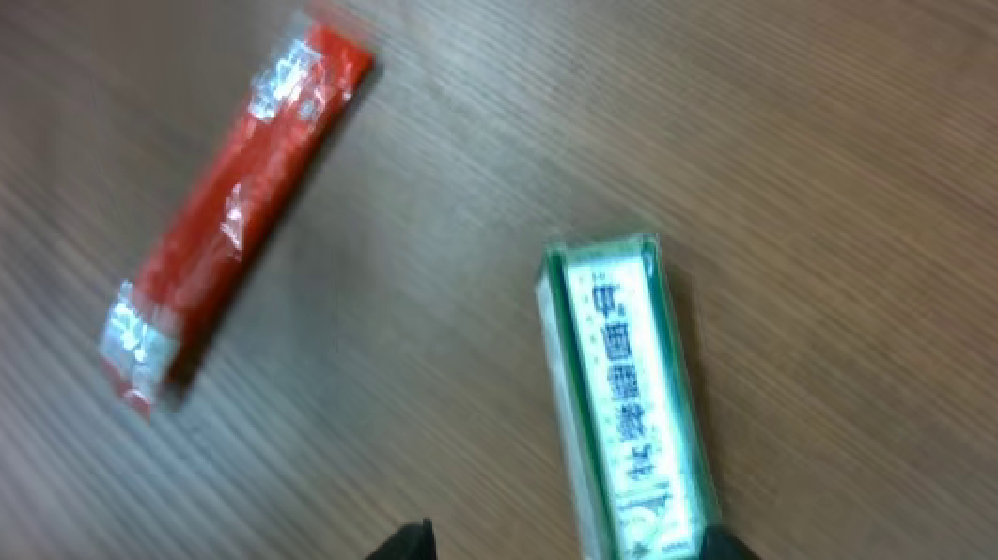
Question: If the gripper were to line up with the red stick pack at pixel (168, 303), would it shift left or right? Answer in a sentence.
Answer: Pretty sure it's left.

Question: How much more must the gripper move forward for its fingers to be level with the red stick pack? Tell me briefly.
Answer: Looks like 126 mm.

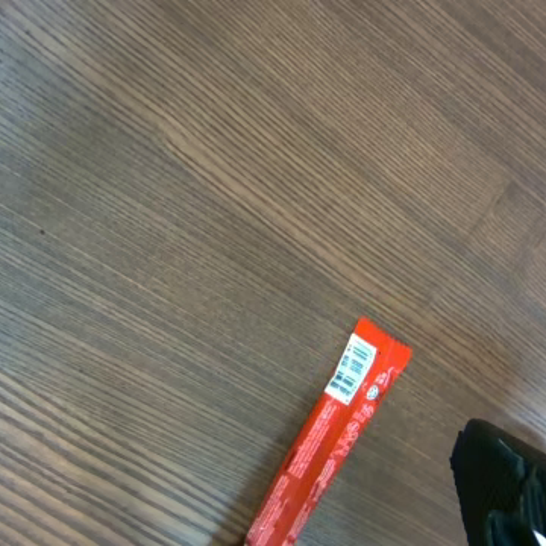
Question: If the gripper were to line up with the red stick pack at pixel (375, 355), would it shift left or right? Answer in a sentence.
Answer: Pretty sure it's right.

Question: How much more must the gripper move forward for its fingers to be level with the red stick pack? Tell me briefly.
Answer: Looks like 138 mm.

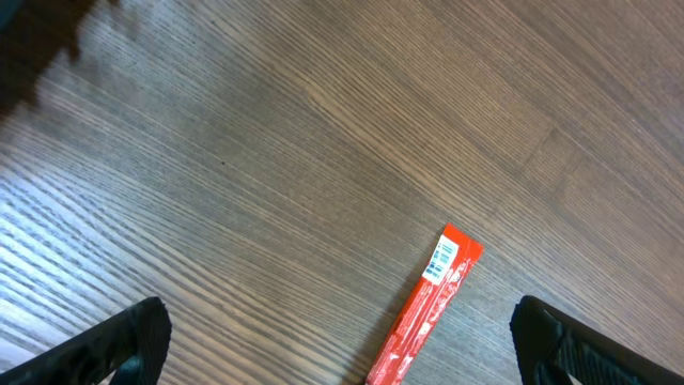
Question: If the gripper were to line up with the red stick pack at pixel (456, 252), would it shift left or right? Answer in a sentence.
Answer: Pretty sure it's right.

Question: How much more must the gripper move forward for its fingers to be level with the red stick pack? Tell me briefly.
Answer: Looks like 137 mm.

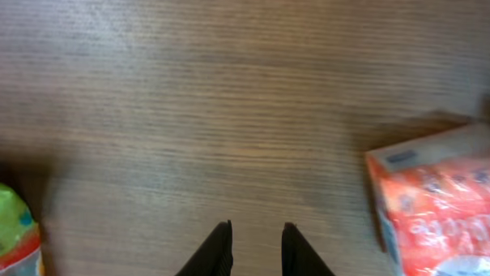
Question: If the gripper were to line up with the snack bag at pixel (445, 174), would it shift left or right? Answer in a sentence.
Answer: Pretty sure it's right.

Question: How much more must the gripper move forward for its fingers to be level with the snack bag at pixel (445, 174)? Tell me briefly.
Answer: Looks like 16 mm.

